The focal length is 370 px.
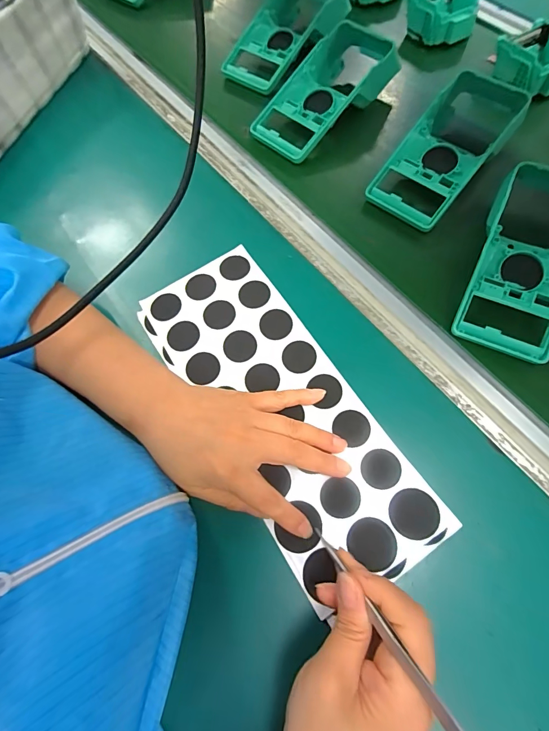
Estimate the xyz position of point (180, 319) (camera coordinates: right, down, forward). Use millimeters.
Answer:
(-87, -43, 342)

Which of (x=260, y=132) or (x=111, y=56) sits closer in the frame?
(x=260, y=132)

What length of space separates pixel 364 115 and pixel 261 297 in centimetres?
29.4

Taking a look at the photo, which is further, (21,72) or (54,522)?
(21,72)

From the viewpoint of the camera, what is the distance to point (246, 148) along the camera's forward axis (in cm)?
44.1

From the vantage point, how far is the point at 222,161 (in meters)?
0.425

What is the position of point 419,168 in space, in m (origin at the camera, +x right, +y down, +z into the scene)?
(0.152, -0.207, 0.386)

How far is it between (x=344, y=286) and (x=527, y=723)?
33.2 centimetres

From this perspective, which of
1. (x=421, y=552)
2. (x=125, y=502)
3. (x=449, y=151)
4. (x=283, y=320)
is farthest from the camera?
(x=449, y=151)

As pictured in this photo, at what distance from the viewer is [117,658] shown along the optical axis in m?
0.184

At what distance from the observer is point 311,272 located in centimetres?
36.0

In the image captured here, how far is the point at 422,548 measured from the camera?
260mm

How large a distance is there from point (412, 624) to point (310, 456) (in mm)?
114

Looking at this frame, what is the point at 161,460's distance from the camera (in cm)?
26.4

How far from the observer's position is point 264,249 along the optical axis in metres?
0.369

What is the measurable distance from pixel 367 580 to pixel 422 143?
424 mm

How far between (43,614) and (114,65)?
64.2cm

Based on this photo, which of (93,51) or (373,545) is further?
(93,51)

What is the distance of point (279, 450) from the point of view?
26.1cm

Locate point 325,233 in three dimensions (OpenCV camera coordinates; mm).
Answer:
(53, -136, 380)

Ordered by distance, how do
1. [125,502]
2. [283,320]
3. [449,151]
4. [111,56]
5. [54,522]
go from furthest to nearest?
[111,56] > [449,151] > [283,320] > [125,502] > [54,522]

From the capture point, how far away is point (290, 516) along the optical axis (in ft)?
0.843

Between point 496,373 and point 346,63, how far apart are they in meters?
0.436
